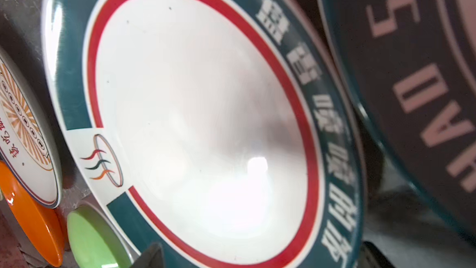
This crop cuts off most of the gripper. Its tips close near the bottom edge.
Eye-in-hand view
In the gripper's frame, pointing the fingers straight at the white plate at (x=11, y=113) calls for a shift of 25.6 cm left and 5.2 cm down.
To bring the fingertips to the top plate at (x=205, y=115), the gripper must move 2.1 cm left, 3.0 cm up and 4.3 cm forward.
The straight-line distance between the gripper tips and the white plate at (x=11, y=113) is 32.7 cm.
